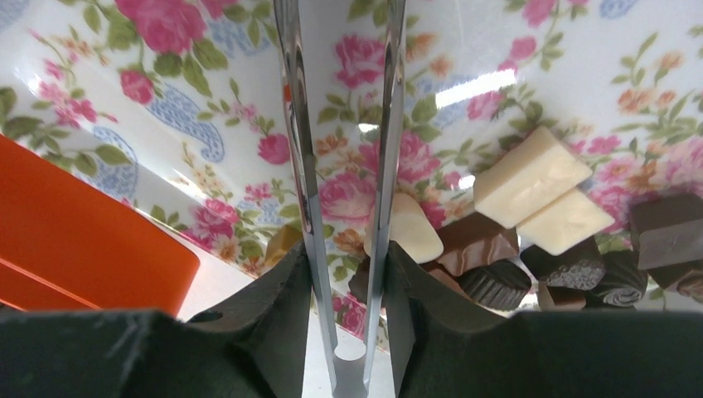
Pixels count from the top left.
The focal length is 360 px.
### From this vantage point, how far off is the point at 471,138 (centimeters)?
13.3 centimeters

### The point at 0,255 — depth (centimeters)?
13.1 centimeters

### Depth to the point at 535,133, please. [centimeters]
12.5 centimeters

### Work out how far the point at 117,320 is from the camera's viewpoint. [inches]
1.3 inches

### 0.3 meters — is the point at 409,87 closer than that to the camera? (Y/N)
Y

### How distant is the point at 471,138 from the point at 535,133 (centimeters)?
2.2 centimeters

